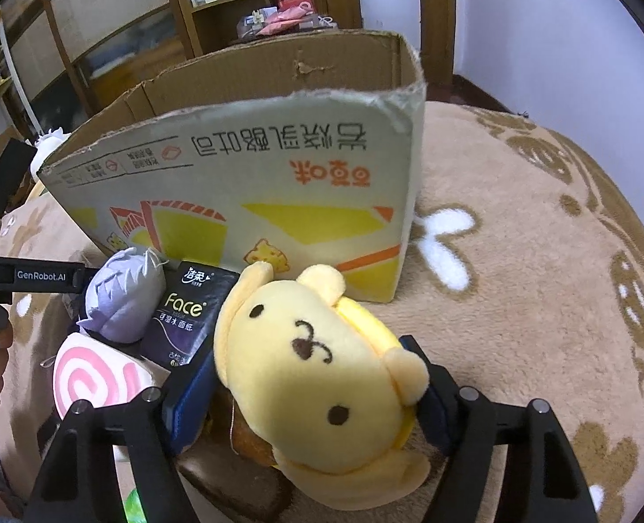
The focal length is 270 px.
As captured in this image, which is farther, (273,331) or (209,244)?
(209,244)

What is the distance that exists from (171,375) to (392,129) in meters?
0.102

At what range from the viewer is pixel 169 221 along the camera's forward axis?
121mm

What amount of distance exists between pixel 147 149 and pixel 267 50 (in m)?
0.144

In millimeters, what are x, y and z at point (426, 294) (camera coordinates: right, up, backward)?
(57, -18, -142)

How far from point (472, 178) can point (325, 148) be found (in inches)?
6.82

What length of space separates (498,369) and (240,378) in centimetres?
12.2

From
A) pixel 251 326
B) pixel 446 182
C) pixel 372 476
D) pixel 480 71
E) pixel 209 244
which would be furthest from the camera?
pixel 480 71

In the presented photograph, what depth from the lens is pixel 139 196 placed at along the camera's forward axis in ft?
0.357

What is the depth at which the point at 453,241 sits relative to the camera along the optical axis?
160mm

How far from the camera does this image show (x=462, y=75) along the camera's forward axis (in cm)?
142.6

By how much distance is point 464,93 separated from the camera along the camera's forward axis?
1477 mm

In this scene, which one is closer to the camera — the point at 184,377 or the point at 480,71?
the point at 184,377

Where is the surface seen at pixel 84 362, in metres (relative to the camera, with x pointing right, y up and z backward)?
(-0.108, -0.046, -0.083)

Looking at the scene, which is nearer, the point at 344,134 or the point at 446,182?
the point at 344,134

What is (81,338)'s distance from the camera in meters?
0.090

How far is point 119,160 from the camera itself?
88mm

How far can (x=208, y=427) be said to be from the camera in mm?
110

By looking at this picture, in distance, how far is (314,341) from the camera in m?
0.085

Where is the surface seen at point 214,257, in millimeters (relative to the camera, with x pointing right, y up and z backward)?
(-58, 2, -142)

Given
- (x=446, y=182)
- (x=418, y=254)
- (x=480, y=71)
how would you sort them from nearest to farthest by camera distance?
1. (x=418, y=254)
2. (x=446, y=182)
3. (x=480, y=71)

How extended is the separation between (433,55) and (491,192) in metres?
1.930

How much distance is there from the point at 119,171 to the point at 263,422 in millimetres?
120
